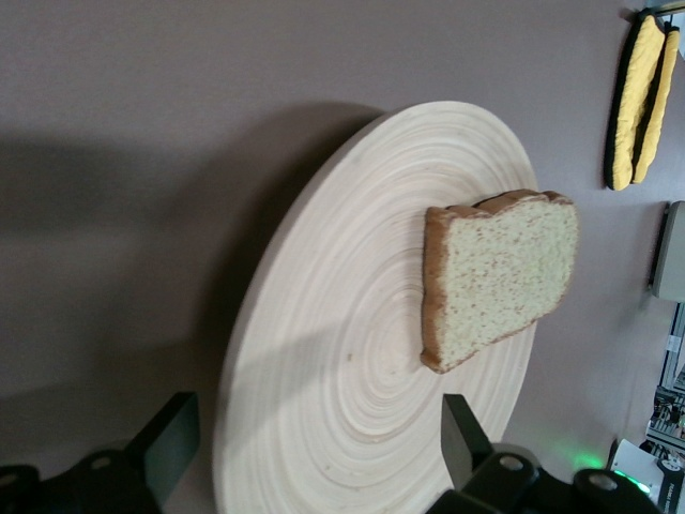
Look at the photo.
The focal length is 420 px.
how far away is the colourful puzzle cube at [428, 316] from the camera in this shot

I can't find the colourful puzzle cube in this picture.

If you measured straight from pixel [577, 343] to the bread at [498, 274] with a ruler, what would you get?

roughly 447 mm

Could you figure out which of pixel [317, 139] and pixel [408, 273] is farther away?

pixel [408, 273]

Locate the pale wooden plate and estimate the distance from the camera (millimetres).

[343, 322], 228 mm

